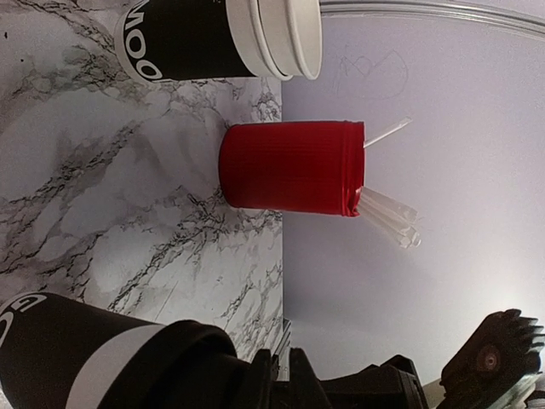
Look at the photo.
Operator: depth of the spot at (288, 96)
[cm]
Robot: The spot at (288, 96) sits about 57.7 cm away.
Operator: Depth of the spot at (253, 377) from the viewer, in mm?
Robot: Somewhere near 73 mm.
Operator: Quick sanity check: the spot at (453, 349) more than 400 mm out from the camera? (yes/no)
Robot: yes
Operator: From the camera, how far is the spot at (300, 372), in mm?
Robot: The depth is 75 mm.
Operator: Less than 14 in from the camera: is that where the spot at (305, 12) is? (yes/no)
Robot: yes
